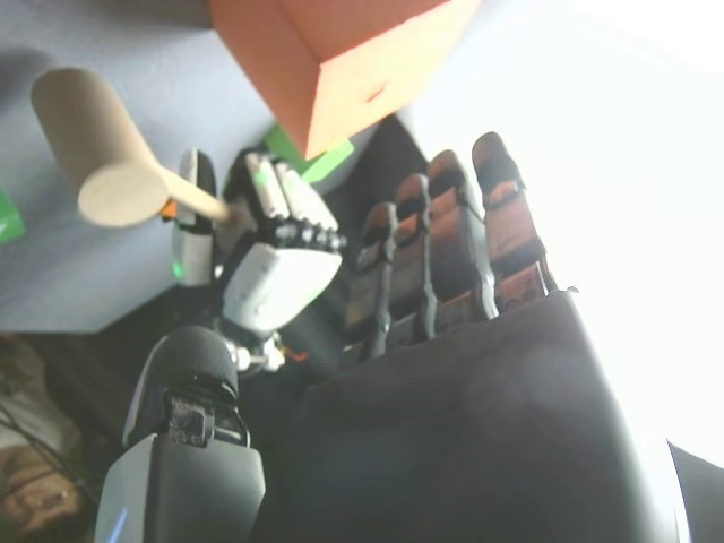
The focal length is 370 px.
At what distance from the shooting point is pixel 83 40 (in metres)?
0.186

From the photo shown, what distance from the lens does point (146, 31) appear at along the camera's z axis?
0.206 meters

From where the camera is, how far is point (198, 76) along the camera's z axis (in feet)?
0.880

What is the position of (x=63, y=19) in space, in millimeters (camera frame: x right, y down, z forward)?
(-154, -128, 170)

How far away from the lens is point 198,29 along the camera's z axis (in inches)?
9.05

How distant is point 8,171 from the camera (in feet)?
0.747

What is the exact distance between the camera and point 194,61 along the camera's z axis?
0.251m

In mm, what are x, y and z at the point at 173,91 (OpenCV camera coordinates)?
(-153, -142, 264)

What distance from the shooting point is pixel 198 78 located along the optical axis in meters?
0.270

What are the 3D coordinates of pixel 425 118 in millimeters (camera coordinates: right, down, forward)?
(68, -299, 652)

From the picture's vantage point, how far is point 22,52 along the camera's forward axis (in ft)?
0.559

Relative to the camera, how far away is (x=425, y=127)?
666 mm
